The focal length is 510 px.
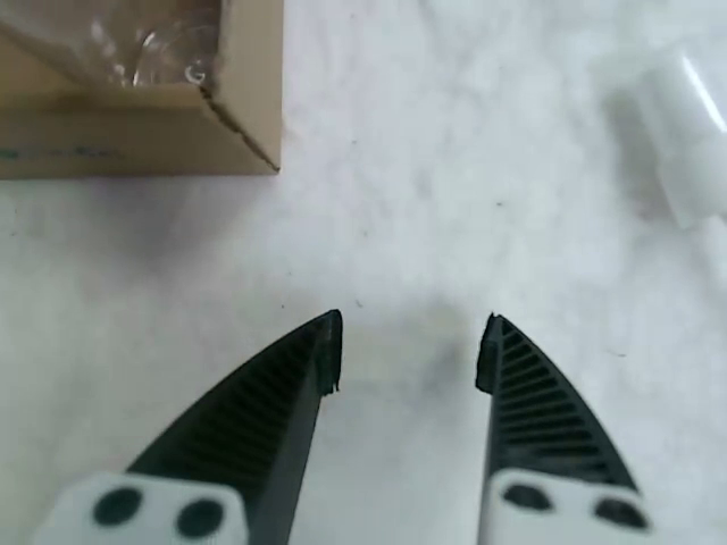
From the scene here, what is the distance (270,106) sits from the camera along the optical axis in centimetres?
15.8

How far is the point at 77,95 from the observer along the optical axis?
0.11 metres

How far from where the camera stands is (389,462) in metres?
0.16

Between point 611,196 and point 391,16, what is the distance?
95 millimetres

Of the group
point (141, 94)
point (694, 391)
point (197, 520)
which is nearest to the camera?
point (197, 520)

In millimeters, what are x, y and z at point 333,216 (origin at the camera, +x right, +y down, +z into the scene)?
(-13, -19, 169)

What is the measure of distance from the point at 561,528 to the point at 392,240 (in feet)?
0.36

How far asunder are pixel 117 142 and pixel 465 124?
0.10 m

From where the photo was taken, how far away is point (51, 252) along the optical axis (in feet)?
0.58

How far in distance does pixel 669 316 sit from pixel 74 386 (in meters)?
0.19

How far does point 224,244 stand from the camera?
171mm

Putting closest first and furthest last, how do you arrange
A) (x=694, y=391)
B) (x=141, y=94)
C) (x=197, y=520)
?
(x=197, y=520)
(x=141, y=94)
(x=694, y=391)

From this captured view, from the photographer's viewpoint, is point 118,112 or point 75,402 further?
point 75,402

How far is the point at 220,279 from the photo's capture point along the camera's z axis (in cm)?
16.9

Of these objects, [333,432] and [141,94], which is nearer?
[141,94]

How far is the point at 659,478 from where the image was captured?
0.15 m

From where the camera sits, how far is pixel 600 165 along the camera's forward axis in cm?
16.6

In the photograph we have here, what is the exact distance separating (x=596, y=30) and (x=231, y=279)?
5.75 inches

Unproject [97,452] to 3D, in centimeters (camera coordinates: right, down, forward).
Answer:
(-8.9, 5.8, 16.6)

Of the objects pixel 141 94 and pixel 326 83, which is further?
pixel 326 83

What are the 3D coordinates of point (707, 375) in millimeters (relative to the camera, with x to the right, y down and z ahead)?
(101, 31, 155)

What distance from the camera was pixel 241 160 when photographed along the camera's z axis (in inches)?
6.06

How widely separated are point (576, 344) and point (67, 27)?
0.19 metres
